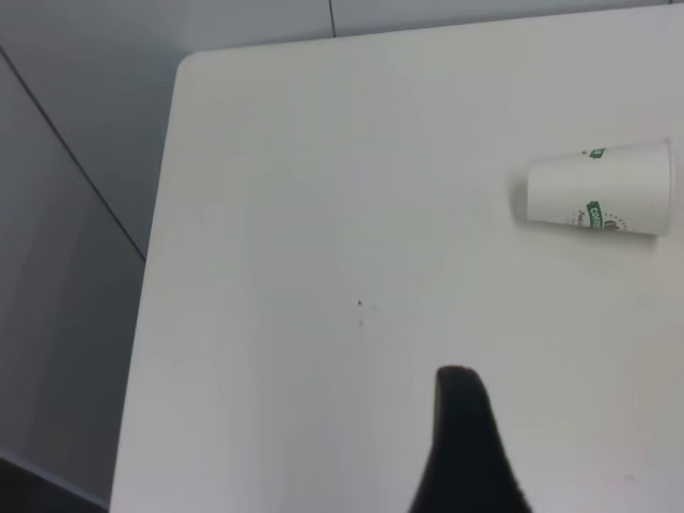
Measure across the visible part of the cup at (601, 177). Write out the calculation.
Actual span ~ 7.0 cm
Endpoints: (596, 228), (604, 149)
Span in the image = sqrt((604 - 596)**2 + (228 - 149)**2) = 79 px
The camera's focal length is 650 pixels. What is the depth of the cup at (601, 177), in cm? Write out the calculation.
Distance = focal length * actual span / span in the image = 650 * 7.0 / 79 = 57.6 cm
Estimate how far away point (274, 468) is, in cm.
54.1
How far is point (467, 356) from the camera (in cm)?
57.3
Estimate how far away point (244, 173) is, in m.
0.712
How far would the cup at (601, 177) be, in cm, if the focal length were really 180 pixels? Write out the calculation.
Distance = focal length * actual span / span in the image = 180 * 7.0 / 79 = 15.9 cm
